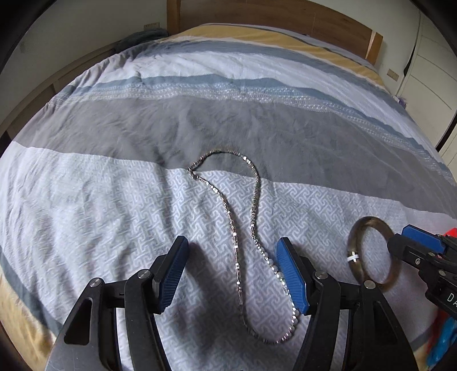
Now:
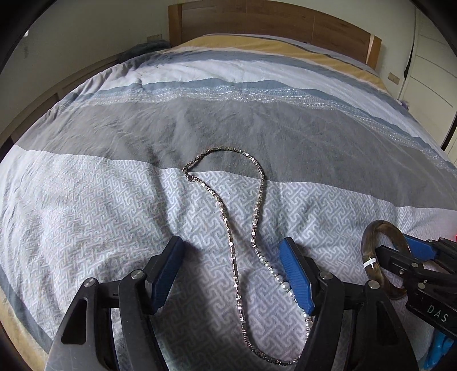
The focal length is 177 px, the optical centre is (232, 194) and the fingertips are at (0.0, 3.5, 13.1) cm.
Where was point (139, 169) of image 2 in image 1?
[146, 169]
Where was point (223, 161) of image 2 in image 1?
[223, 162]
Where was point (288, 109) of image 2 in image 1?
[285, 111]
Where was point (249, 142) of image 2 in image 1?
[247, 145]
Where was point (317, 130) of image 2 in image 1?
[310, 133]
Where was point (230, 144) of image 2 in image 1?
[230, 147]
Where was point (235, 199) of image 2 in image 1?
[234, 194]
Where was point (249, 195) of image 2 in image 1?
[247, 191]
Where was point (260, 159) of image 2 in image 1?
[256, 162]
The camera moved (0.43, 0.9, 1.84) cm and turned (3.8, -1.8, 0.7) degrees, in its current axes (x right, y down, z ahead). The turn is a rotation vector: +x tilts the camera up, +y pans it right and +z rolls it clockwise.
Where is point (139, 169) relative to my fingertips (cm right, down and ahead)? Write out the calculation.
In image 1: (146, 169)
Lens distortion: too large to triangulate
Depth by eye ≈ 13.6 cm
Right of the camera ≈ -8.1 cm
Down from the camera ≈ -2.1 cm
From the fingertips = (right, down, depth) - fingertips = (-8.1, -2.1, 13.6) - (0.0, 3.5, 13.1) = (-8.1, -5.6, 0.5) cm
Between the fingers? no
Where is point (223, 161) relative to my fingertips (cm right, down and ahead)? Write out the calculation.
In image 1: (223, 162)
Lens distortion: small
Corrected for the turn = (223, 162) rotated by (-3.8, 1.8, -0.7) degrees = (228, 174)
Shift in y = 174 - 161 = 13 px
Pixels from centre = 174 - 194 = -20 px
Depth = (focal length * move down - pixels from centre * move ahead) / shift = (177 * 0.9 - (-20) * 1.84) / 13 = (159.3 - (-36.8)) / 13 = 196.1 / 13 = 15.1 cm
Right of the camera = (x - centre x) * depth / focal length = (223 - 232) * 15.1 / 177 = -0.8 cm
Down from the camera = (y - centre y) * depth / focal length = (161 - 194) * 15.1 / 177 = -2.8 cm
From the fingertips = (right, down, depth) - fingertips = (-0.8, -2.8, 15.1) - (0.0, 3.5, 13.1) = (-0.8, -6.3, 2.0) cm
Between the fingers? no
